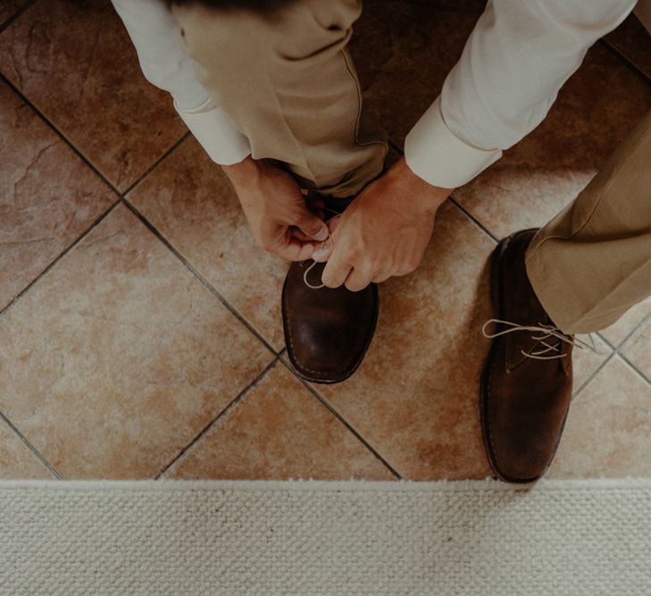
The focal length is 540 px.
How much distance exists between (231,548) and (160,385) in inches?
9.8

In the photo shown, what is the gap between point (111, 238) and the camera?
2.68ft

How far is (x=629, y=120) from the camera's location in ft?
2.73

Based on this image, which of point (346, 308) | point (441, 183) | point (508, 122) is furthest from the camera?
point (346, 308)

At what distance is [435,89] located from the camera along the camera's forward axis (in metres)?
0.83

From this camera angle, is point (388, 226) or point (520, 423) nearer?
point (388, 226)

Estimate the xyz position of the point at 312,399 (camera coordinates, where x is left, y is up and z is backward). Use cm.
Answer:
(2, -15, -78)

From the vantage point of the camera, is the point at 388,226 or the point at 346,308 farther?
the point at 346,308

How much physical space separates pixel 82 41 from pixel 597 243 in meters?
0.81

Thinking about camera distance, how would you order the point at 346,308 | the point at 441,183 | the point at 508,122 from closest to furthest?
the point at 508,122
the point at 441,183
the point at 346,308

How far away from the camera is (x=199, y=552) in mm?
748

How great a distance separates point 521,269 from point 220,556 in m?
0.57

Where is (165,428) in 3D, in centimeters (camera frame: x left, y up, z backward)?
(23, -19, -78)

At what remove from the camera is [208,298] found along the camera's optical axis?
0.80m

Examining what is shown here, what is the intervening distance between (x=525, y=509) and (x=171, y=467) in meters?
0.50

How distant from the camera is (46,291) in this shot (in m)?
0.81

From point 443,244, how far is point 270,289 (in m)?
0.27

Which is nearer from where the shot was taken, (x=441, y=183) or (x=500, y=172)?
(x=441, y=183)

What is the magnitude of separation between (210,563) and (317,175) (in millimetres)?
545

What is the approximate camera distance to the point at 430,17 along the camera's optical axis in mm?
844

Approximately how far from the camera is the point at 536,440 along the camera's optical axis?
733 millimetres

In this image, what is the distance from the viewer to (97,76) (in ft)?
2.79

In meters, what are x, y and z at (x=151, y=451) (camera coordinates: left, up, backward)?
(0.25, -0.22, -0.78)
